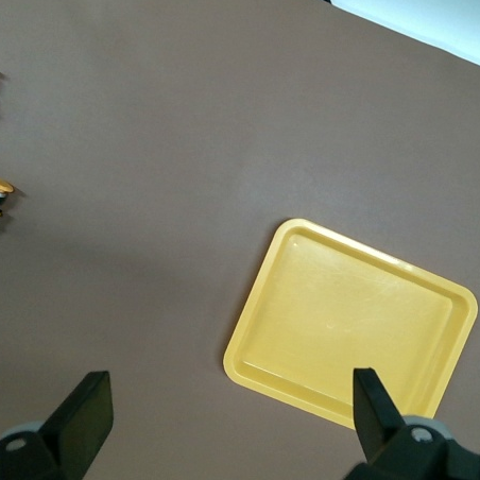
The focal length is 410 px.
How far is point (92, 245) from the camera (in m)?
0.618
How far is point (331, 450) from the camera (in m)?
0.642
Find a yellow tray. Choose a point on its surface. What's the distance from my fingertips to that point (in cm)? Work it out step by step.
Where the fingertips would meet: at (232, 376), depth: about 16.4 cm
Yellow tray: at (333, 307), depth: about 63.7 cm
Ahead = object depth - fingertip depth = 63.7 - 16.4 = 47.3 cm
Right of the fingertips: about 12.6 cm
Down from the fingertips: about 6.5 cm
Total distance = sqrt(ahead^2 + right^2 + down^2) = sqrt(47.3^2 + 12.6^2 + 6.5^2) = 49.4 cm
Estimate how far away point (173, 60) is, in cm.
61.6
